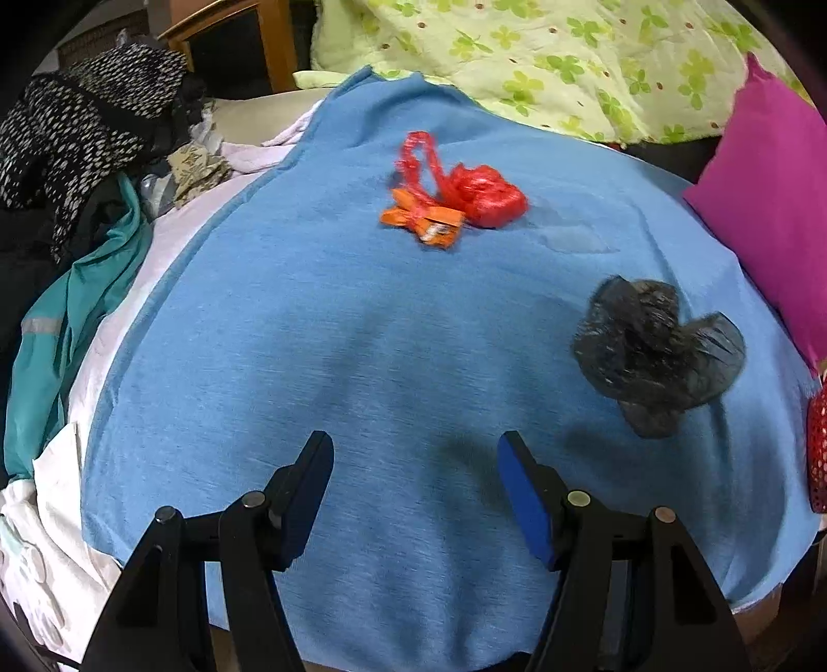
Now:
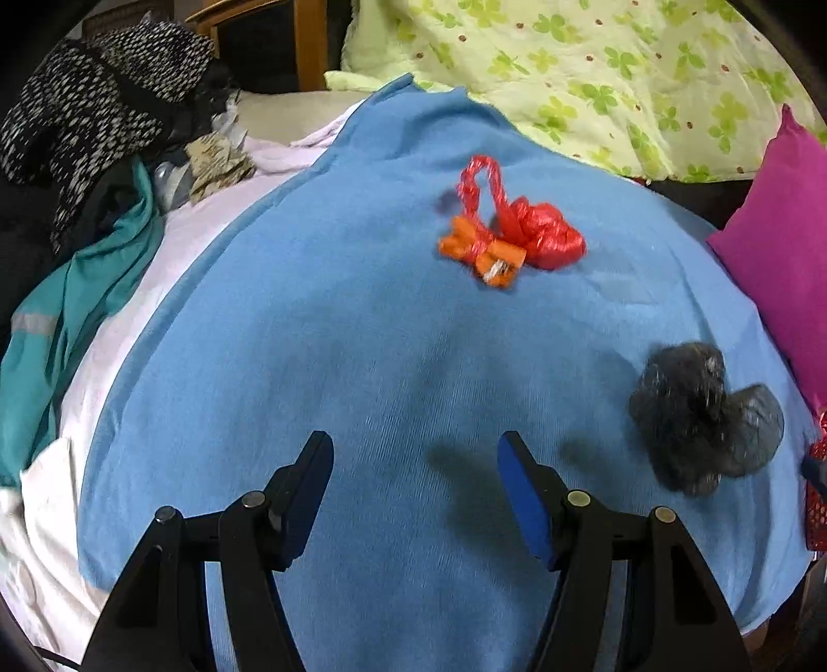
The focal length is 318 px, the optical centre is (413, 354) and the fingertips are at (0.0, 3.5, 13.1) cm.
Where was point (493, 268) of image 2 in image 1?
[430, 230]
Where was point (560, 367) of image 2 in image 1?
[494, 315]
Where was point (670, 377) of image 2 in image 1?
[612, 314]
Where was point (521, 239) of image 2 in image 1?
[460, 201]
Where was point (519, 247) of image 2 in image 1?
[457, 209]
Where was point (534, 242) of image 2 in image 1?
[472, 202]
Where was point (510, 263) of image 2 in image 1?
[449, 225]
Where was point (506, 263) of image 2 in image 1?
[445, 225]
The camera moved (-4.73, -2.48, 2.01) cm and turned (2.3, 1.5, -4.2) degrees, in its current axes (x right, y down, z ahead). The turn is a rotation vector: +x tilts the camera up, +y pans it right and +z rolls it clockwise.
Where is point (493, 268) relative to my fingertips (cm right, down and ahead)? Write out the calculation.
Same point in image 1: (430, 230)
Lens distortion: small
With the camera's turn undone = (430, 230) rotated by (-2.3, -1.5, 4.2) degrees = (430, 246)
Shift in x = 430 - 493 = -63 px
Pixels from centre = 430 - 413 = 17 px
Depth = (focal length * move right - pixels from centre * move ahead) / shift = (318 * (-4.73) - 17 * 2.01) / (-63) = (-1504.14 - 34.17) / (-63) = -1538.31 / (-63) = 24.4 cm
Right of the camera: about 6.5 cm
Down from the camera: about -6.9 cm
Offset = (right, down, depth) - fingertips = (6.5, -6.9, 24.4) - (0.0, 3.5, 13.1) = (6.5, -10.4, 11.3) cm
Between the fingers? no
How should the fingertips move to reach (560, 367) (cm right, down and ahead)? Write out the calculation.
Same point in image 1: (494, 315)
Lens distortion: too large to triangulate
Depth: about 20.2 cm
Right of the camera: about 10.1 cm
Down from the camera: about 0.9 cm
Offset = (right, down, depth) - fingertips = (10.1, 0.9, 20.2) - (0.0, 3.5, 13.1) = (10.1, -2.6, 7.1) cm
Between the fingers? no
